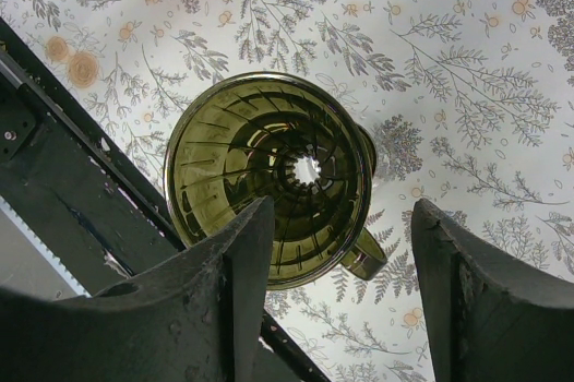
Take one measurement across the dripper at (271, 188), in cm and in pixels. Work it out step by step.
True span: about 10.5 cm
Edge pixels: (261, 72), (281, 290)
Apparent span = sqrt((281 - 261)^2 + (290 - 72)^2) = 219 px
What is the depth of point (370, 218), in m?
0.410
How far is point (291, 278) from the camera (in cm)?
20.7
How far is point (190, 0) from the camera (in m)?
0.437
